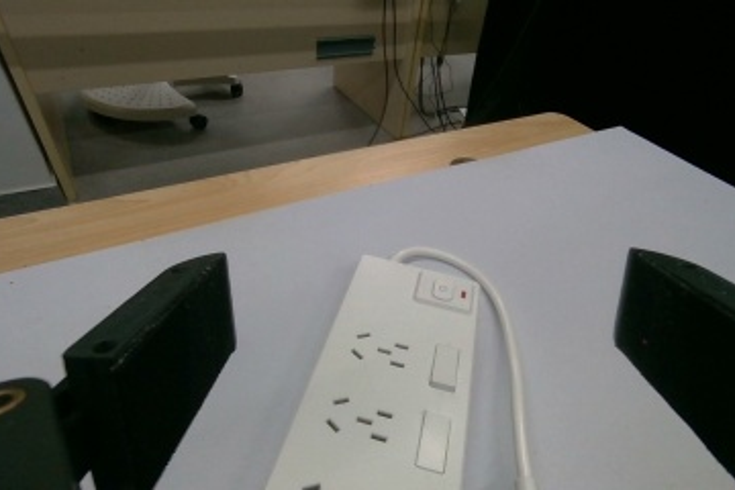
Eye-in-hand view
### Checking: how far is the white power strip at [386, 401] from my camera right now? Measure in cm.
23.0 cm

